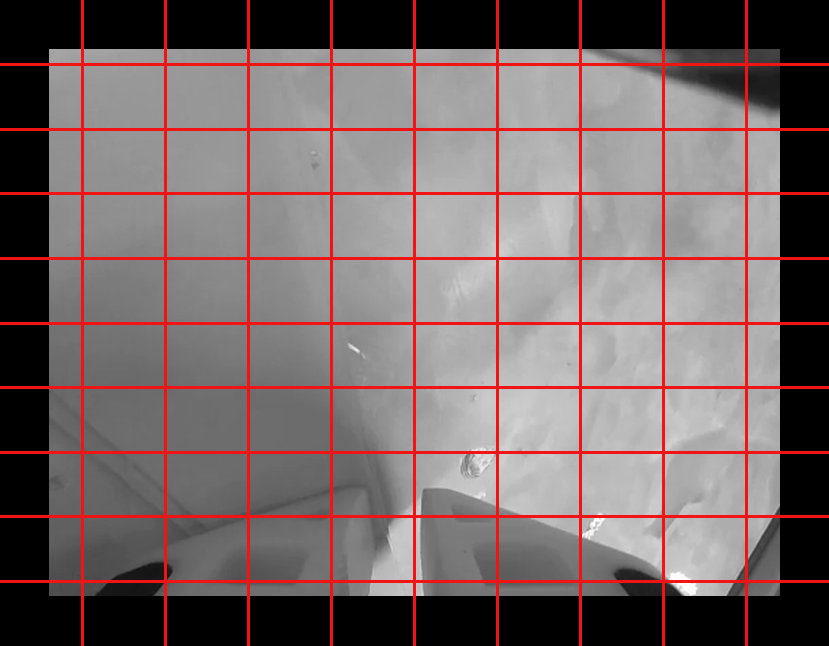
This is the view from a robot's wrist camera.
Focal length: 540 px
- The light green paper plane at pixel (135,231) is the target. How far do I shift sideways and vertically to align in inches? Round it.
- left: 1 in; up: 2 in
